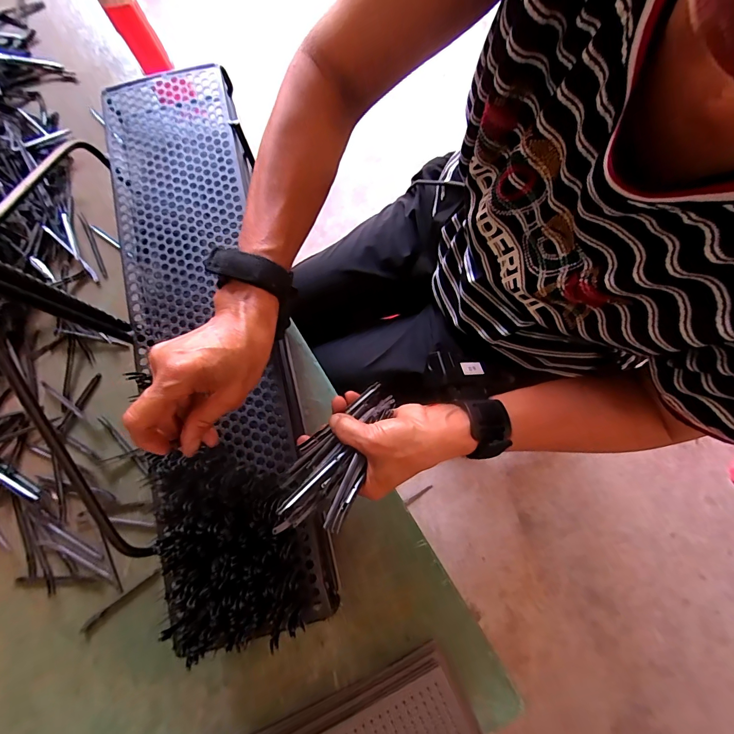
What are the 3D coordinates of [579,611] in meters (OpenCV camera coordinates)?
(0.529, 0.608, 0.916)

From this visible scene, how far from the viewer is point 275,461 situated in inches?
13.88

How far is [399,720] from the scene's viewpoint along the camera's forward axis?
13.90 inches

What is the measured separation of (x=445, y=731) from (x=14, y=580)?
484 mm

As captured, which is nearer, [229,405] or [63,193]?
[229,405]

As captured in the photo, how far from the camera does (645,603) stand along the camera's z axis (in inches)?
36.17

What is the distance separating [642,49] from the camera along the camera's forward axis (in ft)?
0.55

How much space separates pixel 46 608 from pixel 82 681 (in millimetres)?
87

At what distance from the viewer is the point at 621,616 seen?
0.91m

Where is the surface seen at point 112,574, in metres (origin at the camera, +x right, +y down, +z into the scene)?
(-0.284, 0.232, 0.412)

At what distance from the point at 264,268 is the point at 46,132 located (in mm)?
484

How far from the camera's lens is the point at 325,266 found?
1.714ft

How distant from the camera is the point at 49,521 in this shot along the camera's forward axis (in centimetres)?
41.7

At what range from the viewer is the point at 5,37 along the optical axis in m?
0.52

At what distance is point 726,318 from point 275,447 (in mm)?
337

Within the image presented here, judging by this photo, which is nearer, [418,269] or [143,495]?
[143,495]

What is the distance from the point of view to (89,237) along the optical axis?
478 millimetres

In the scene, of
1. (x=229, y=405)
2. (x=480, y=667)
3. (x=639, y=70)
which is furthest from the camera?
(x=480, y=667)

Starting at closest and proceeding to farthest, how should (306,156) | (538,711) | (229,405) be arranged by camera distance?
(229,405), (306,156), (538,711)

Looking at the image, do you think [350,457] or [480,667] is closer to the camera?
[350,457]

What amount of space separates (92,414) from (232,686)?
1.118 feet

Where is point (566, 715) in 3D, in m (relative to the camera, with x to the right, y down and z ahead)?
(0.476, 0.830, 0.879)

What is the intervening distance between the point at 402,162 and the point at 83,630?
3.982ft
